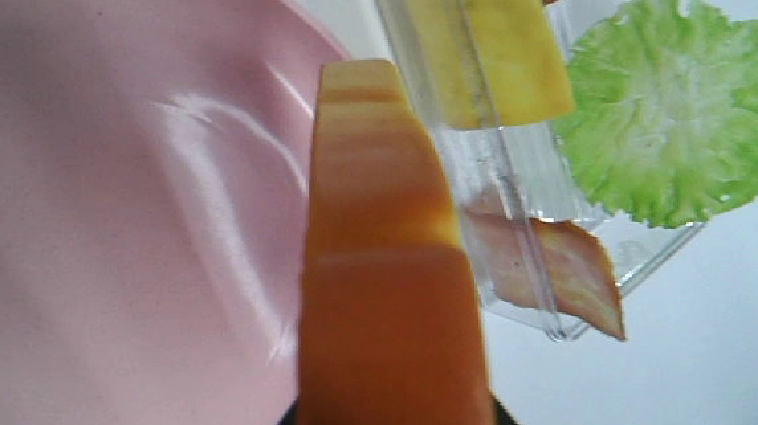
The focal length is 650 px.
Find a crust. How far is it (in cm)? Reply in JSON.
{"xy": [394, 392], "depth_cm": 6.6}
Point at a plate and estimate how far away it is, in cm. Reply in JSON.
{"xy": [113, 286], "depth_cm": 21.2}
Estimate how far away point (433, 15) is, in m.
0.250
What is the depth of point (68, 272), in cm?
20.5
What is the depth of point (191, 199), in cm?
22.6
